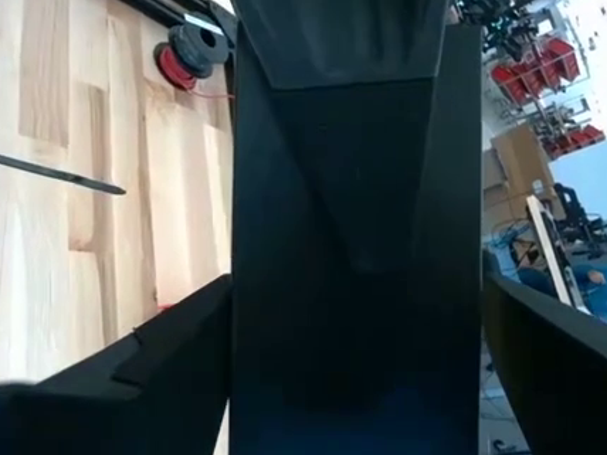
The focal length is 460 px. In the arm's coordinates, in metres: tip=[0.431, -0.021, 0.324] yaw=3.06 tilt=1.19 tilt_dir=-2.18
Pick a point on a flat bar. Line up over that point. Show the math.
Flat bar: at (30, 166)
Spot straight below the gripper: (370, 293)
Error right in the image ≈ -0.005 m
Error up in the image ≈ 0.209 m
Image right, in the arm's axes = (cos(yaw), sin(yaw)) = (cos(3.06), sin(3.06)) = (-0.997, 0.082)
Image up, in the arm's axes = (-sin(yaw), cos(yaw)) = (-0.082, -0.997)
Move = error right × image right + error up × image up = -0.005 × (-0.997, 0.082) + 0.209 × (-0.082, -0.997) = (-0.012, -0.209) m
Goal = tip + move = (0.431, -0.021) + (-0.012, -0.209) = (0.419, -0.230) m
Length of the move = √((-0.012)² + (-0.209)²) = 0.209 m
Lined up before the move (within 0.02 m)? 0.209 ≥ 0.02, so no
